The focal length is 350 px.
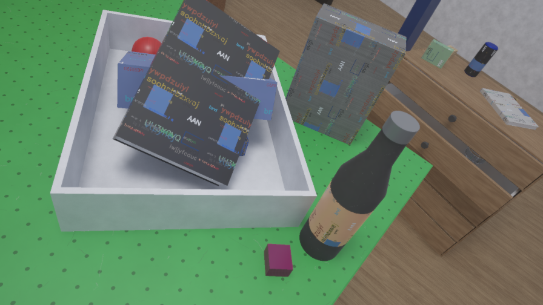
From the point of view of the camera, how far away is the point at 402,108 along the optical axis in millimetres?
1373

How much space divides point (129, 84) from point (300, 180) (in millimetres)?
263

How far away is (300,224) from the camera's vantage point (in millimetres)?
507

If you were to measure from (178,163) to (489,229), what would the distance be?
1756 millimetres

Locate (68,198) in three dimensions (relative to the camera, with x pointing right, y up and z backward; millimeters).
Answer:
(-213, -48, -368)

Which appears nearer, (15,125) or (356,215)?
(356,215)

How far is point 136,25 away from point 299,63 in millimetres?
312

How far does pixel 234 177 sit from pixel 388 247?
3.731ft

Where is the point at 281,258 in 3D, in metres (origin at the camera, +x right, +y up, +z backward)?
(0.013, -0.132, -0.438)

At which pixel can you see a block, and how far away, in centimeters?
(277, 260), 43.5 centimeters

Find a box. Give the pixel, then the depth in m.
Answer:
(342, 73), 0.575 m

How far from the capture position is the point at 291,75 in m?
0.779

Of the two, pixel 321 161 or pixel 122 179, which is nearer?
pixel 122 179

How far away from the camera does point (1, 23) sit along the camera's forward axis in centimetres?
63.6

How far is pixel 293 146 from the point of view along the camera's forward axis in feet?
1.688

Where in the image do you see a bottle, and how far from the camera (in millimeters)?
[356,190], 377 millimeters

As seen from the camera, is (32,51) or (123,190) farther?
(32,51)

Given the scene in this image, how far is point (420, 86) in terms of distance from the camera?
1355mm

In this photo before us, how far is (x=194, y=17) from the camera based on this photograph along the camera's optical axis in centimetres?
48.1

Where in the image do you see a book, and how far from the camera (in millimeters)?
(194, 95), 471 millimeters

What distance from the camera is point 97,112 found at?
21.53 inches
